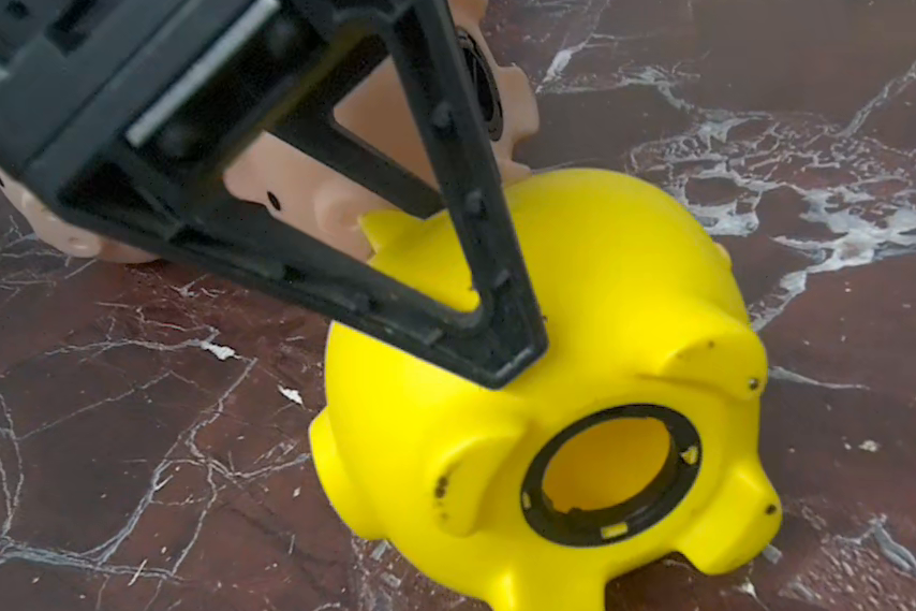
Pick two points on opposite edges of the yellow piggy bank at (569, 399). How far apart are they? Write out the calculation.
Actual span ≈ 11.1 cm
Endpoints: (332, 504), (748, 321)
Apparent span = √((748 − 332)² + (504 − 321)²) = 454 px
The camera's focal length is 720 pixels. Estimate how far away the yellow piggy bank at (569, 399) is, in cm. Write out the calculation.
Depth = focal length × actual span / apparent span = 720 × 11.1 / 454 = 17.6 cm
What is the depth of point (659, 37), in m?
0.420
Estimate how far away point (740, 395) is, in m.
0.166
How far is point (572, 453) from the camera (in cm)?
16.6
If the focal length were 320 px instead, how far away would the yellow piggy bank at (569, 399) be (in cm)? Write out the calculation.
Depth = focal length × actual span / apparent span = 320 × 11.1 / 454 = 7.8 cm
